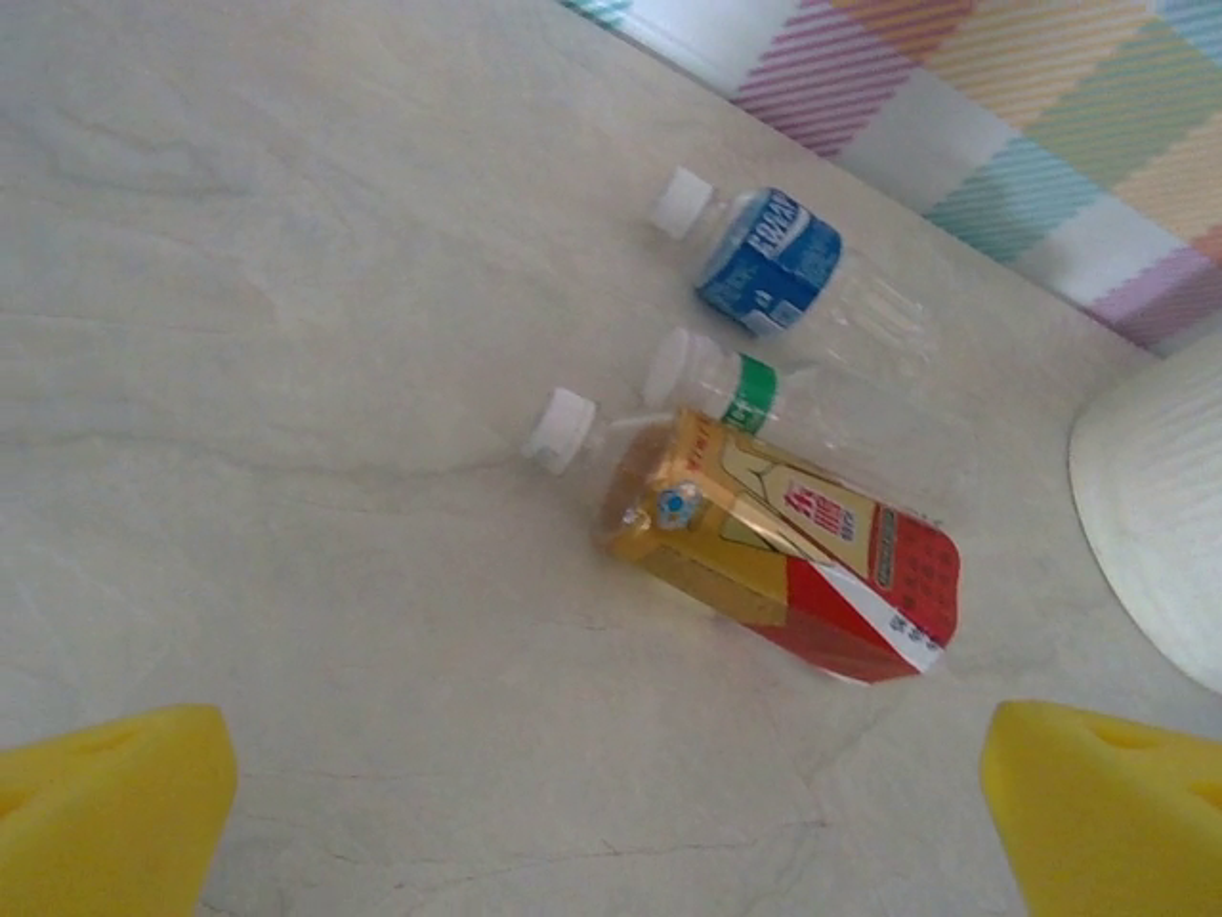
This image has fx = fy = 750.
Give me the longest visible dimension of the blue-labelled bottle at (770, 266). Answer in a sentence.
The real-world length of the blue-labelled bottle at (770, 266) comes to approximately 156 mm.
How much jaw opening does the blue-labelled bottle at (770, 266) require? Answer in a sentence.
The true width of the blue-labelled bottle at (770, 266) is 63 mm.
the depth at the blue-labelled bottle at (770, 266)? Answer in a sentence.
Judging by eye, the blue-labelled bottle at (770, 266) is 356 mm from the camera.
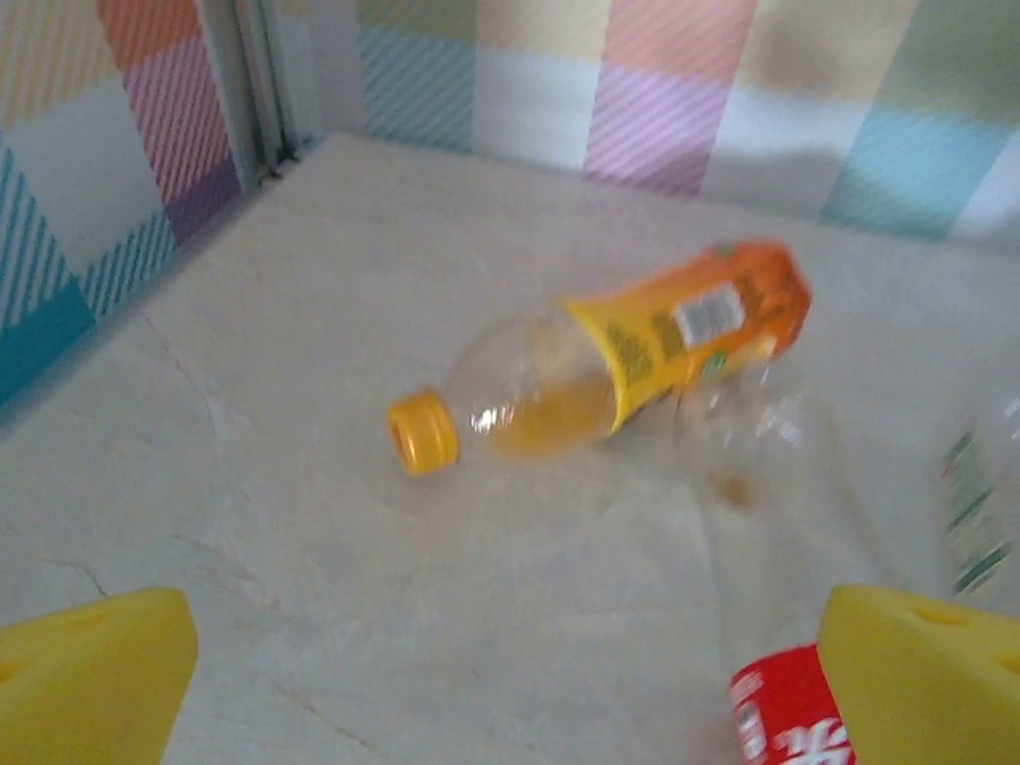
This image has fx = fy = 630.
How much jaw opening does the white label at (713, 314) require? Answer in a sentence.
The true width of the white label at (713, 314) is 19 mm.
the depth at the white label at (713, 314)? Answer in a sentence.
Judging by eye, the white label at (713, 314) is 270 mm from the camera.
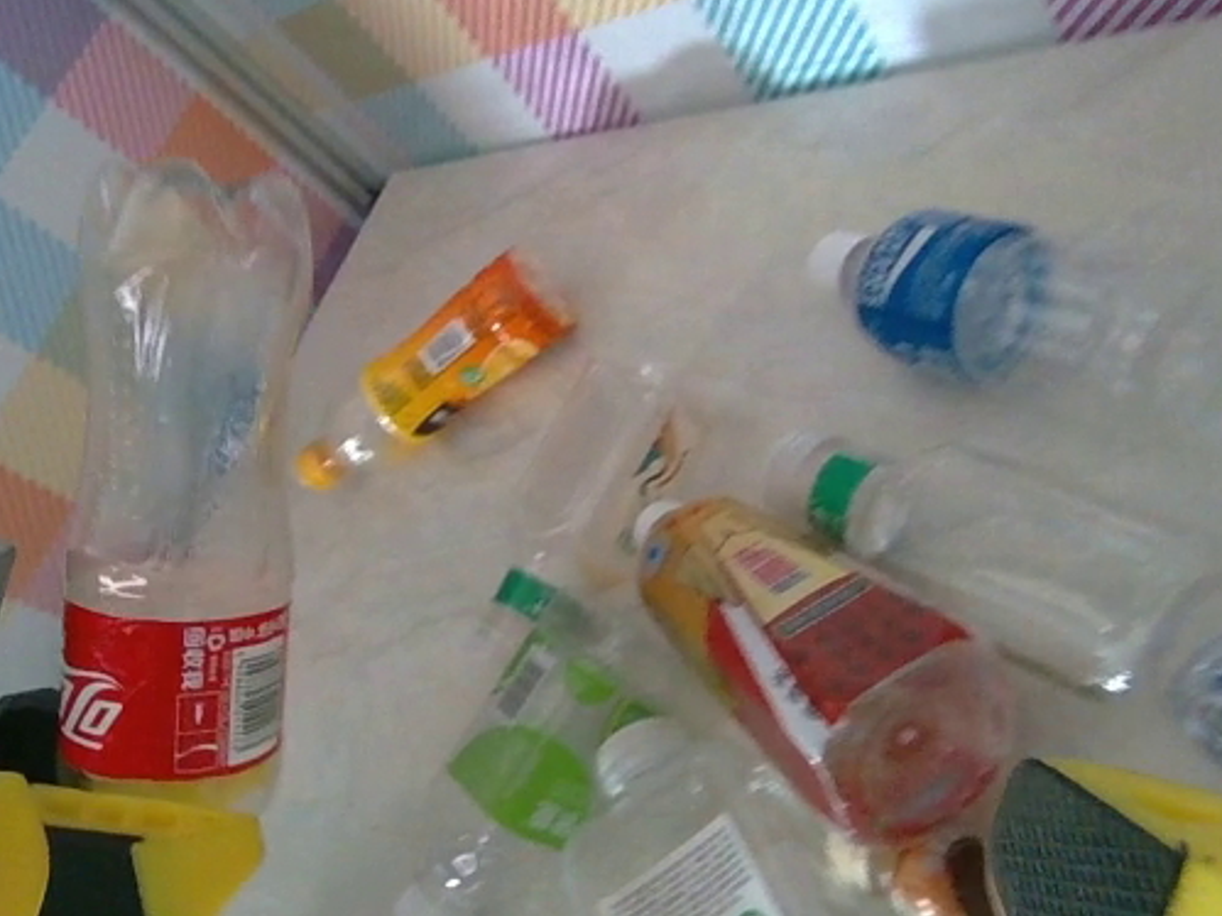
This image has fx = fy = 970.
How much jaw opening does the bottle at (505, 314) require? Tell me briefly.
The true width of the bottle at (505, 314) is 54 mm.
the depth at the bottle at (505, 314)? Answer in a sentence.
Judging by eye, the bottle at (505, 314) is 556 mm from the camera.
